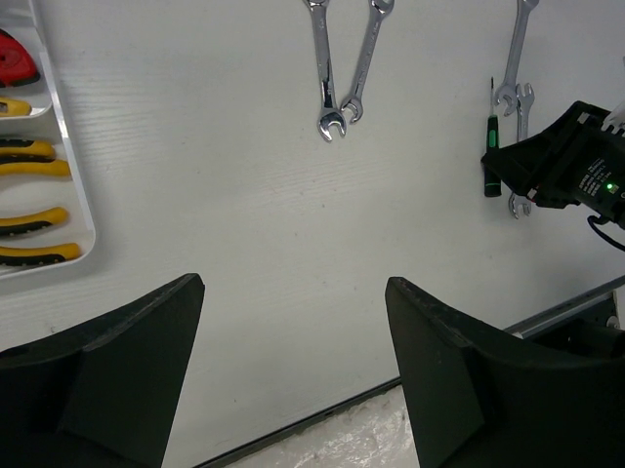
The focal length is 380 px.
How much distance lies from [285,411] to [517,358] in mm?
317

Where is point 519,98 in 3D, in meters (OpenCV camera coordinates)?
(0.261, -0.176, 0.469)

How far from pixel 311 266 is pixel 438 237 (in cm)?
15.8

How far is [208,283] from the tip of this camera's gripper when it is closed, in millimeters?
188

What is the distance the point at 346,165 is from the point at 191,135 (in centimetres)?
14.6

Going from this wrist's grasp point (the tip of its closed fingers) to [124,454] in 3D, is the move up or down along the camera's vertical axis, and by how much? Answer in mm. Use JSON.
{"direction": "down", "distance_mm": 34}

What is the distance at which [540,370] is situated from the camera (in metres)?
0.053

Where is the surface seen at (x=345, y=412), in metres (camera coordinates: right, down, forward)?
(0.036, 0.170, 0.372)

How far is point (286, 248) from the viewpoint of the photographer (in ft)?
1.142

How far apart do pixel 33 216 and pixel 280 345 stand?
216 millimetres

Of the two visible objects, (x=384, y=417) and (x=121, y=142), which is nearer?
(x=121, y=142)

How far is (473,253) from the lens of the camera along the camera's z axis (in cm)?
44.2

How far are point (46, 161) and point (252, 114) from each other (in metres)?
0.161

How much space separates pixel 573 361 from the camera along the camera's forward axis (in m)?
0.063

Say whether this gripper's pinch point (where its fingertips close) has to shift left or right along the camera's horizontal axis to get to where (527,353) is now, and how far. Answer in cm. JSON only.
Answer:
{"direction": "right", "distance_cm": 4.8}

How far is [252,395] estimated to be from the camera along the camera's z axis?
0.336 metres

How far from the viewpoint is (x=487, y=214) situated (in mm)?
452

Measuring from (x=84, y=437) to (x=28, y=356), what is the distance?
1.9 centimetres

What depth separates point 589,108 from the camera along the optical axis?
32.9 centimetres

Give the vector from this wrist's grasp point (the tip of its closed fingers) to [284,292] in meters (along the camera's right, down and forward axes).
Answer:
(-0.016, 0.030, 0.198)

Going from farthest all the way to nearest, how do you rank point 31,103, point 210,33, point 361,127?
point 361,127
point 210,33
point 31,103

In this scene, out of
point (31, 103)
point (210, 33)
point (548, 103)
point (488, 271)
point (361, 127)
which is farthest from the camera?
point (548, 103)

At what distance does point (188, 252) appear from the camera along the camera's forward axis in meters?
0.313

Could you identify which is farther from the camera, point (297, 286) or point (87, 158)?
point (297, 286)

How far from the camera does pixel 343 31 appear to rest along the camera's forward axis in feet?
1.215

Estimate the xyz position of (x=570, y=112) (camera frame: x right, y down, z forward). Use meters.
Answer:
(0.237, -0.116, 0.341)
